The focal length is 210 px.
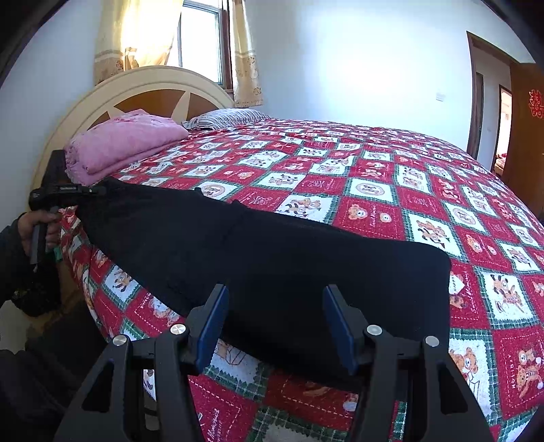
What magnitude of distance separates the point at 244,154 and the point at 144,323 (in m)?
0.49

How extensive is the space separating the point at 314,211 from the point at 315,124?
1036 mm

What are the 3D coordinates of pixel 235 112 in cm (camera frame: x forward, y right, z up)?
(128.3, -27.2, 85.7)

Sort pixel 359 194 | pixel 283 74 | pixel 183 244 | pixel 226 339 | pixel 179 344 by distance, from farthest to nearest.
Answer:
pixel 283 74 > pixel 359 194 > pixel 183 244 > pixel 226 339 > pixel 179 344

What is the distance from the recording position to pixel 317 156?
518mm

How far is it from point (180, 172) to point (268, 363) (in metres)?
0.46

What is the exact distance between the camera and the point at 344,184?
346 millimetres

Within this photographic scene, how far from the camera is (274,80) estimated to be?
78.52 inches

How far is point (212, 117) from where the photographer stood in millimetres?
1165

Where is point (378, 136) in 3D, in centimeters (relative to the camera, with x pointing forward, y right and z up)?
(83.4, 50.3, 47.0)

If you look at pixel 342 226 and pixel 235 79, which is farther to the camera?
pixel 235 79

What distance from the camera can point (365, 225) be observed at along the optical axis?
0.24 meters

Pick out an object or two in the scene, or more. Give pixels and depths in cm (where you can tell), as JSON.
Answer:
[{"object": "folded pink blanket", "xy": [126, 143], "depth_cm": 60.5}, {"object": "red patchwork bedspread", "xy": [391, 190], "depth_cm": 32.0}, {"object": "black pants", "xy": [265, 252]}]

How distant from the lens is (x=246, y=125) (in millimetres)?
1110

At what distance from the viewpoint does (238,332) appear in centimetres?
14.0

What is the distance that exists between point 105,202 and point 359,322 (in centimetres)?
45.8

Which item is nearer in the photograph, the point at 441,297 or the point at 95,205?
the point at 441,297

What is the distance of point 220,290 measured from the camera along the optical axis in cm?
10.3
